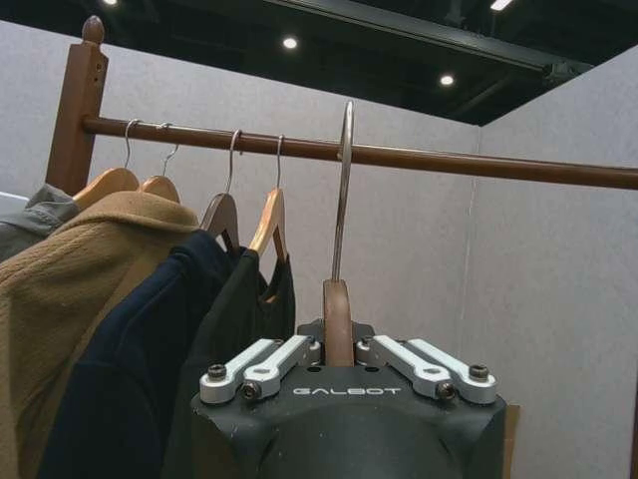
(1) How far into the scene is the point at (436, 338), counting from the camera? Reply in plain English.
Solution: Roughly 217.5 cm from the viewpoint.
(2) How far into the scene is the point at (152, 234), counting from the camera? Reply in plain English.
Solution: Roughly 41.4 cm from the viewpoint.
(3) How far into the scene is the point at (447, 181), counting from the camera? Reply in plain English.
Solution: Roughly 220.9 cm from the viewpoint.
(4) How far into the scene is the point at (111, 216), counting from the camera? Reply in plain English.
Solution: Roughly 38.3 cm from the viewpoint.
(5) How far into the scene is the point at (437, 268), counting from the camera? Reply in plain English.
Solution: Roughly 222.0 cm from the viewpoint.
(6) How far into the scene is the point at (149, 318), counting from the camera? Reply in plain English.
Solution: Roughly 29.5 cm from the viewpoint.
